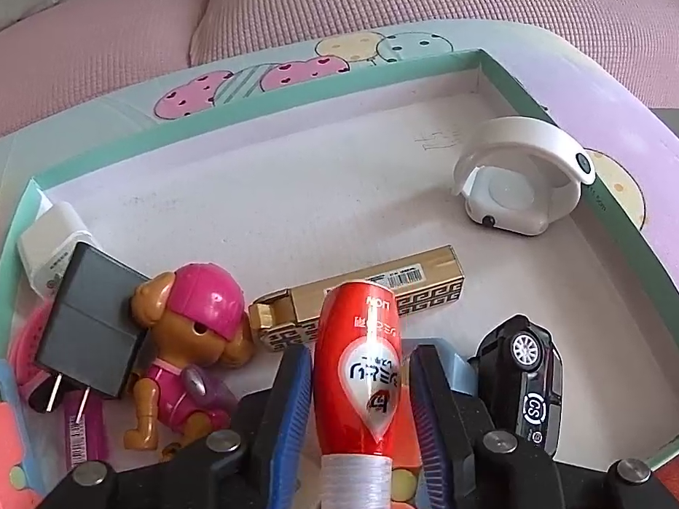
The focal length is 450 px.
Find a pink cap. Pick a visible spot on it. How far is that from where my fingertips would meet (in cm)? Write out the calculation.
Where the fingertips would meet: at (359, 363), depth ≈ 12.9 cm
Pink cap: at (203, 292), depth ≈ 15.1 cm
Ahead = object depth - fingertip depth = 15.1 - 12.9 = 2.2 cm
Right of the fingertips ≈ -5.5 cm
Down from the fingertips ≈ -1.8 cm
Total distance = sqrt(ahead^2 + right^2 + down^2) = sqrt(2.2^2 + (-5.5)^2 + (-1.8)^2) = 6.2 cm
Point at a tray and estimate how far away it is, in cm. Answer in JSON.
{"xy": [325, 177], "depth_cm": 23.0}
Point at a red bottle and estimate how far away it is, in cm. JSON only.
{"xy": [357, 341], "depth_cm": 10.9}
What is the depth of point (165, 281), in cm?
15.1
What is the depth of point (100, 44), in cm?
43.5
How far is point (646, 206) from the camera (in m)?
0.196
